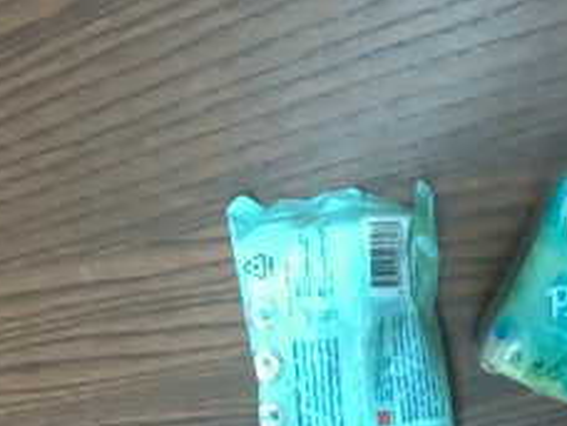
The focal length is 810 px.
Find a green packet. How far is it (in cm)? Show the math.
Pixel: (336, 250)
Opposite edges: (255, 371), (444, 354)
Size in pixels = sqrt((444 - 255)^2 + (371 - 354)^2) = 190 px
True size ≈ 6.9 cm
Distance = focal length * true size / size in pixels = 810 * 6.9 / 190 = 29.4 cm
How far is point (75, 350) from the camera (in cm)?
33.7
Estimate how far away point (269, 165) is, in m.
0.314
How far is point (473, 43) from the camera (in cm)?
29.5
